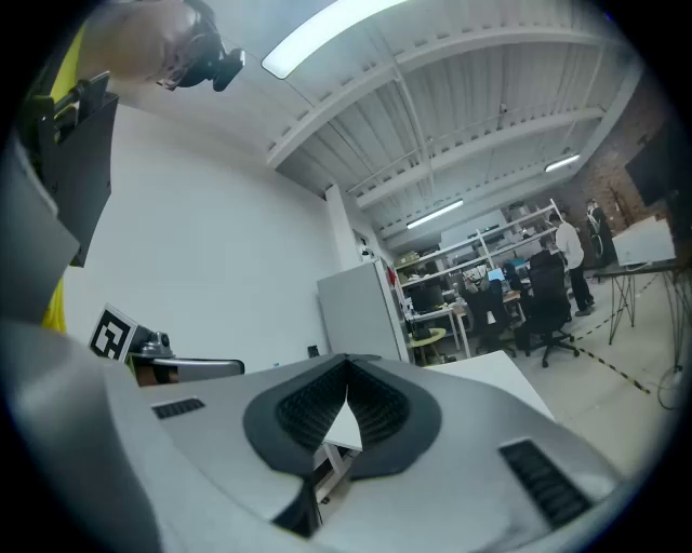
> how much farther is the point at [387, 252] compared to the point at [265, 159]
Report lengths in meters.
About 2.81 m
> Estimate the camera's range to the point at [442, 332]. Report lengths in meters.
About 1.55 m
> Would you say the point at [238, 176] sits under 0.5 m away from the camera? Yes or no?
No
